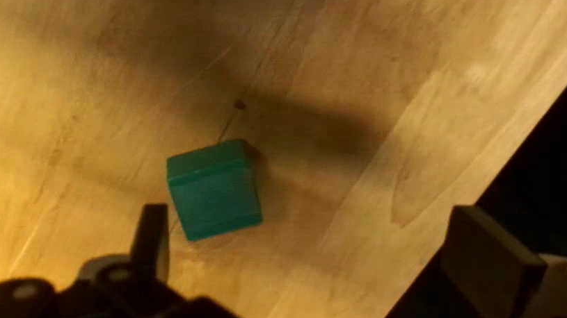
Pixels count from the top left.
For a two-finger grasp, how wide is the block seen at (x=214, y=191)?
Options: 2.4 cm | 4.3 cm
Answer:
4.3 cm
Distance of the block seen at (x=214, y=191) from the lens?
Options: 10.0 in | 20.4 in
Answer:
10.0 in
